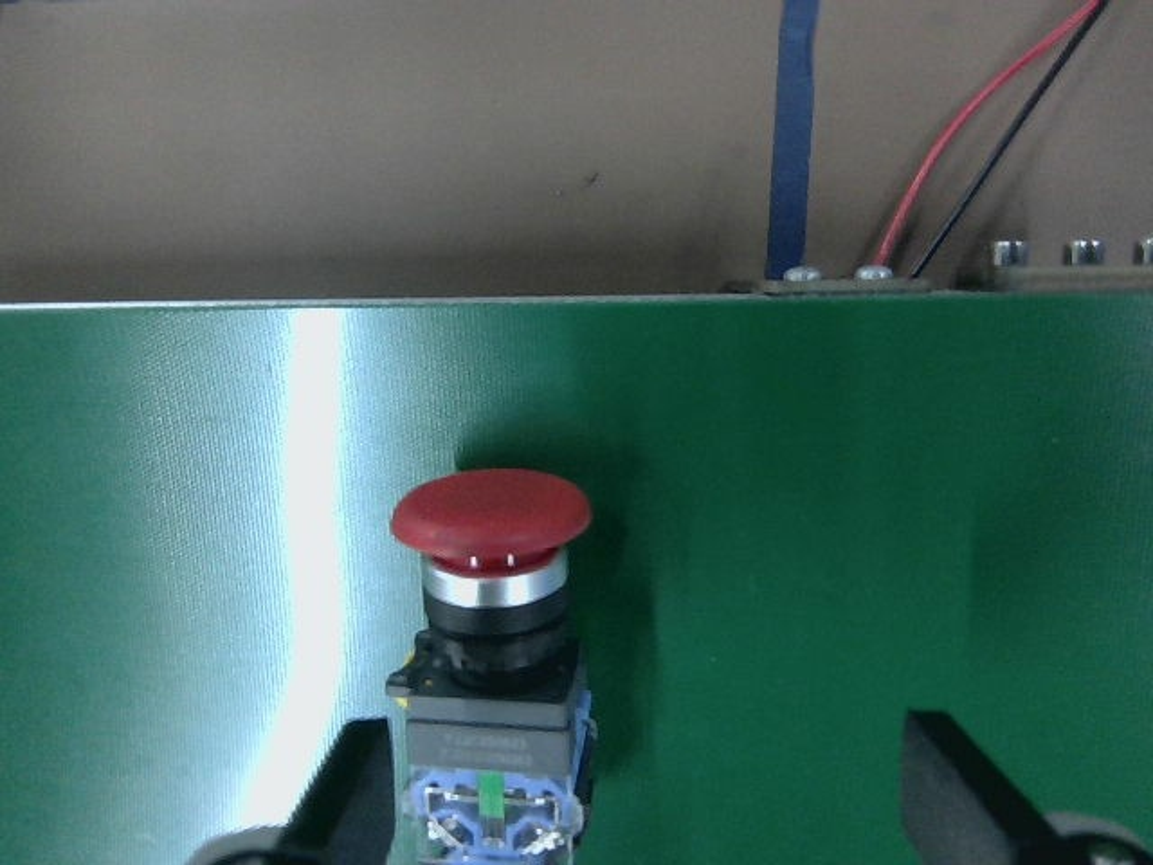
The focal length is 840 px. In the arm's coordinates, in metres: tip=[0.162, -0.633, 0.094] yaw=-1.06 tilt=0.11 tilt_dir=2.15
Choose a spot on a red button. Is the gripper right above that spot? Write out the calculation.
Red button: at (490, 651)
Where the gripper would land: (646, 671)
Offset right in the picture ≈ -0.028 m
Offset up in the picture ≈ 0.017 m
Picture right, in the arm's axes = (cos(yaw), sin(yaw)) = (cos(-1.06), sin(-1.06)) = (0.489, -0.872)
Picture up, in the arm's axes = (-sin(yaw), cos(yaw)) = (0.872, 0.489)
Move = offset right × picture right + offset up × picture up = -0.028 × (0.489, -0.872) + 0.017 × (0.872, 0.489) = (0.001, 0.033) m
New position = tip + move = (0.162, -0.633) + (0.001, 0.033) = (0.163, -0.600) m
Length of the move = √(0.001² + 0.033²) = 0.033 m
Lined up (within 0.02 m)? 0.033 ≥ 0.02, so no
